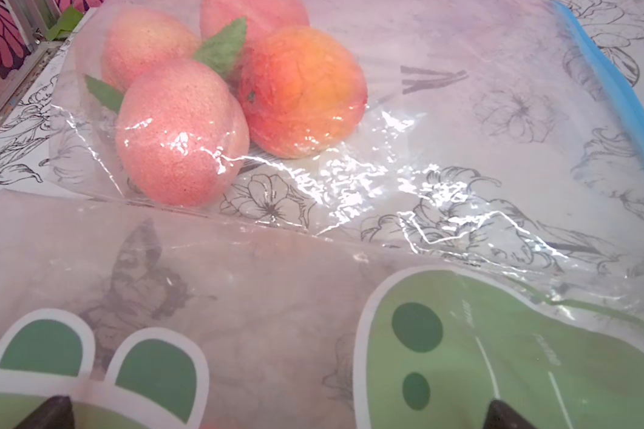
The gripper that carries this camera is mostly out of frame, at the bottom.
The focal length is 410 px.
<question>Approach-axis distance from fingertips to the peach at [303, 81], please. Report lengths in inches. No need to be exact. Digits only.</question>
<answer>6</answer>
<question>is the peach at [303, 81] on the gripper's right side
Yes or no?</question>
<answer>Yes.</answer>
